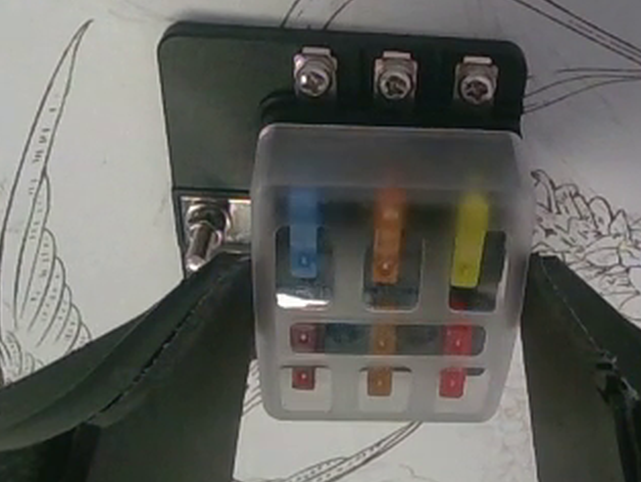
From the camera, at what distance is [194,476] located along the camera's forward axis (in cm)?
10.8

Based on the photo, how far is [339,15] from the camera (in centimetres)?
15.0

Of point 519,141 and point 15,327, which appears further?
point 15,327

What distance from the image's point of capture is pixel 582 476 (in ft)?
0.32

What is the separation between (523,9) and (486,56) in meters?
0.01

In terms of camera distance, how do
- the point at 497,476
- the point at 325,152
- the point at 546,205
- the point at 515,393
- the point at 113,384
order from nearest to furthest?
the point at 113,384 → the point at 325,152 → the point at 546,205 → the point at 515,393 → the point at 497,476

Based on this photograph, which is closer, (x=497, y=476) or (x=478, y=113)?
(x=478, y=113)

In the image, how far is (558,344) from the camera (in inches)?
4.38

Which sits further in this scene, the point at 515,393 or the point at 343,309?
the point at 515,393

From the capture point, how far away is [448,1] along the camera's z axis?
14.6cm

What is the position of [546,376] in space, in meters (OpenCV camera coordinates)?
(0.035, 0.021, 0.123)

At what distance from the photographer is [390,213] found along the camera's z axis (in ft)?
0.45

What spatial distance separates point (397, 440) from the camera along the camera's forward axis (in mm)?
225

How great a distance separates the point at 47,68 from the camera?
16.4cm

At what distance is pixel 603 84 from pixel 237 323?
0.08m

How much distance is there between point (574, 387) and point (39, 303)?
0.14 meters

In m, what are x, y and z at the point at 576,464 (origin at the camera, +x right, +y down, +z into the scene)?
(0.033, 0.028, 0.101)

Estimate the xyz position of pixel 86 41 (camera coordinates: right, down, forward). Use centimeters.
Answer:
(-4.6, -3.9, 15.9)

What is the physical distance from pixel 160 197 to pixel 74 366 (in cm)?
9.0

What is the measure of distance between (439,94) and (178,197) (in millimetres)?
60

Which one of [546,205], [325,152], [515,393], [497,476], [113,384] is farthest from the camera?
[497,476]

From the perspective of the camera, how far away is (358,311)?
0.483 feet

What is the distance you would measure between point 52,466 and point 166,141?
11.4cm
